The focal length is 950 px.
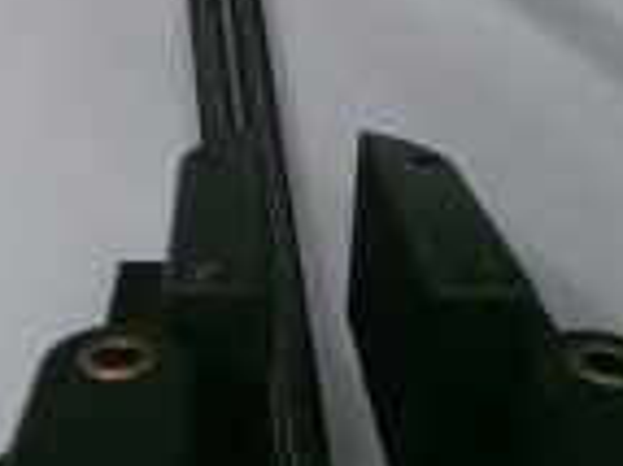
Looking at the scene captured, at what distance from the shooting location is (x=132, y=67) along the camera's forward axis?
5.70 inches

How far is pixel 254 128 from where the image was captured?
0.133m

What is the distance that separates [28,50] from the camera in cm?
14.5

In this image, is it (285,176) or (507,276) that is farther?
(285,176)

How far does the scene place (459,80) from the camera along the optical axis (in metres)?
0.145

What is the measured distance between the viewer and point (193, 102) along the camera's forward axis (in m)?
0.143

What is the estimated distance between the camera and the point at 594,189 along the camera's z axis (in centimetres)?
13.9

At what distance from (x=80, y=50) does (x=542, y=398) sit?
0.101m

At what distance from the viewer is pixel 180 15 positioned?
148mm

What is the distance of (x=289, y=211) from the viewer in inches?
4.87

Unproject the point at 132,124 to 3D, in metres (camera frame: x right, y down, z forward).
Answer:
(-0.027, -0.017, 0.141)

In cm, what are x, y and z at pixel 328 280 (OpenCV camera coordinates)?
(0.2, 0.6, 12.0)

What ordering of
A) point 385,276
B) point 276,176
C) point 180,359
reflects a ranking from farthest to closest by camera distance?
1. point 276,176
2. point 385,276
3. point 180,359

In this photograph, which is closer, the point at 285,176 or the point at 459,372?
the point at 459,372

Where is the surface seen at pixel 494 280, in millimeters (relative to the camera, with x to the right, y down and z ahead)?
(14, 4, 76)

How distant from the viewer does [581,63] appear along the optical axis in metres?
0.147

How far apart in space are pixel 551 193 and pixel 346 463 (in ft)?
0.177

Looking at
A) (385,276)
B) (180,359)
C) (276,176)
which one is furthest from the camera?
(276,176)

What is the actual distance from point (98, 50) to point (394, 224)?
7.7cm

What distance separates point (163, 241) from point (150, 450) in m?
0.075

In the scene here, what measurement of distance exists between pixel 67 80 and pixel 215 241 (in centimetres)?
7.4

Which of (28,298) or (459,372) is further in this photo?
(28,298)

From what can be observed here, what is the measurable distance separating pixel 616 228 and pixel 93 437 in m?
0.095
